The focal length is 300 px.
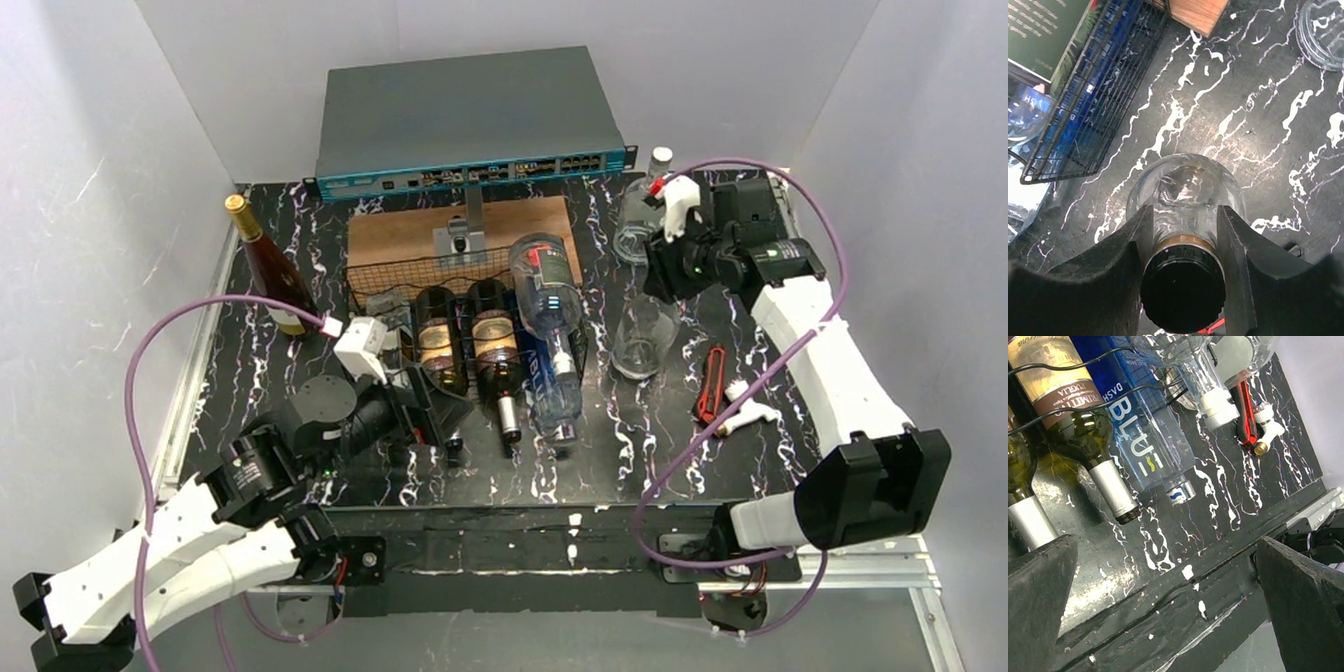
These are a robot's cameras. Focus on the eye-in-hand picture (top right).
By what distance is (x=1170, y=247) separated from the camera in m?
0.102

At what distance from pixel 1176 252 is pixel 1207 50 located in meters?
0.295

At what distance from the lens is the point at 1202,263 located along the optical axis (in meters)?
0.095

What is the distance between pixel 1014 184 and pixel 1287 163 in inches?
11.25

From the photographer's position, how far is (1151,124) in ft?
1.152

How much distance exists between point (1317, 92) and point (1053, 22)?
28.5 cm

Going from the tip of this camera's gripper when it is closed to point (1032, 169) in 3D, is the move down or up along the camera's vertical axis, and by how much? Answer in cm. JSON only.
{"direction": "up", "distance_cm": 2.0}

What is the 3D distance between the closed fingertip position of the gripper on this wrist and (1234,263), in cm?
5.8

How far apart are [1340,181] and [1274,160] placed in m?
0.082

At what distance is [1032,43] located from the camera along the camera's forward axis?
0.170 metres

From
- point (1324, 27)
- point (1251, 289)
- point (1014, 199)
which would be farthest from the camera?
point (1324, 27)

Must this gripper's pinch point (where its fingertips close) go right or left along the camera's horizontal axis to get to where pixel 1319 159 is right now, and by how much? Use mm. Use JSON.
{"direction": "right", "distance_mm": 161}

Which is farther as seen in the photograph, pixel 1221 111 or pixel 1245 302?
pixel 1221 111

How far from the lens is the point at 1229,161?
34.9 centimetres

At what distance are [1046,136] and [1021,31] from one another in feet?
0.223

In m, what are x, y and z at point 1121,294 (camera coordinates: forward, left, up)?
(0.074, 0.013, -0.031)

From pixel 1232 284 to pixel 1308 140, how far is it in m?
0.290

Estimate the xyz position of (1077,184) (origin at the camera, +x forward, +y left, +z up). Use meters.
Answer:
(0.360, 0.114, -0.019)

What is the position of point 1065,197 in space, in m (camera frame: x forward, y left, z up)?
(0.361, 0.129, -0.035)

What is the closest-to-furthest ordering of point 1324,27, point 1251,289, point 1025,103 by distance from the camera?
point 1251,289 < point 1025,103 < point 1324,27

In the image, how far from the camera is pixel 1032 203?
0.297 meters

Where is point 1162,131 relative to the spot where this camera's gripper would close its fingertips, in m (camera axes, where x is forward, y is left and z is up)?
(0.202, 0.021, 0.063)

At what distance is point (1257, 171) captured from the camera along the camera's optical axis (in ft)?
1.140

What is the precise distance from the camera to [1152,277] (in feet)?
0.313

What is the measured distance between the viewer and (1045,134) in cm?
20.8

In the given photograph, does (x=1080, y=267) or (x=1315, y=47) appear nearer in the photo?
(x=1080, y=267)

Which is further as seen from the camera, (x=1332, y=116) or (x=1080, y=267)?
(x=1332, y=116)
